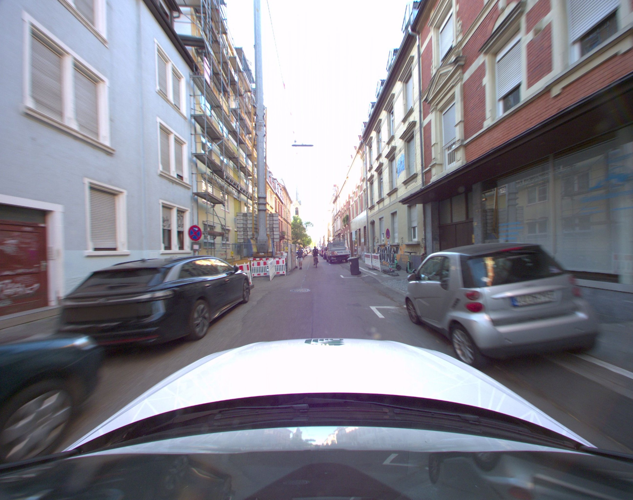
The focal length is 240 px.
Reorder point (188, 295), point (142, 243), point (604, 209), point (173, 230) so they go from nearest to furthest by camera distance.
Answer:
1. point (188, 295)
2. point (604, 209)
3. point (142, 243)
4. point (173, 230)

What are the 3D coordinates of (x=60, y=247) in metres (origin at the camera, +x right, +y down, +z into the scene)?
(-6.75, -0.03, 6.15)

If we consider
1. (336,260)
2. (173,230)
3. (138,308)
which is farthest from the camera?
(336,260)

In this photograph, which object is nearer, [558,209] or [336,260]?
[558,209]

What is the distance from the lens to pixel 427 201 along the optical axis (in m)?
10.6

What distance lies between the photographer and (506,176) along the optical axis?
23.4 feet

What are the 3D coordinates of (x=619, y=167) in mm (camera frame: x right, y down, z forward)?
(5369, -1435, 4259)

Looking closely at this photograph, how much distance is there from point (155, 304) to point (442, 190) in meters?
9.10

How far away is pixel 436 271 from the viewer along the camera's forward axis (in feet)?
12.6

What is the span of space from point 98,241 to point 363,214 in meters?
21.7

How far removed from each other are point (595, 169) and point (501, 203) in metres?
2.54

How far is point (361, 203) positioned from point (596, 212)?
2265 centimetres

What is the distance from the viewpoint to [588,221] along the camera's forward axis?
5.10 meters

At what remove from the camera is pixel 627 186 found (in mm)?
4207

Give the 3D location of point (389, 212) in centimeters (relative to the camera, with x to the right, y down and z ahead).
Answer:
(488, -255, 1677)

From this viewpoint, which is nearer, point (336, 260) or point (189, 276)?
point (189, 276)

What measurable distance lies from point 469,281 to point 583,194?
4611mm

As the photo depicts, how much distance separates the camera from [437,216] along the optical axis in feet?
35.7

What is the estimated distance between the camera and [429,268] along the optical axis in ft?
13.7

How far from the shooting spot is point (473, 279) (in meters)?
3.09

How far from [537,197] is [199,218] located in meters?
14.7

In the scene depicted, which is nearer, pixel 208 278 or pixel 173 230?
pixel 208 278

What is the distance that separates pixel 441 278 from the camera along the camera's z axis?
3.64 meters
